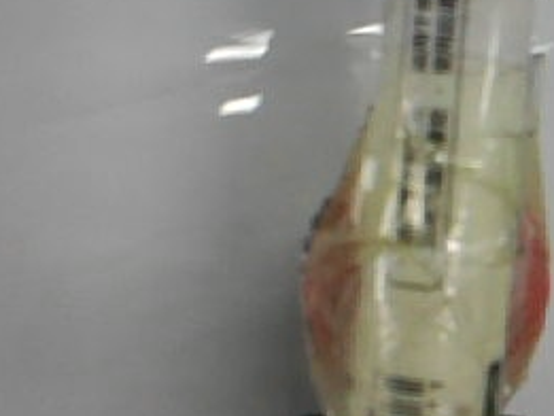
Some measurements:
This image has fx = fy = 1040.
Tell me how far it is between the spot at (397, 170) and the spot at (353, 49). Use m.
0.06

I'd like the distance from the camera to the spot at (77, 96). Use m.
0.15

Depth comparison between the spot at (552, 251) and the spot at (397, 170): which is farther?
spot at (552, 251)

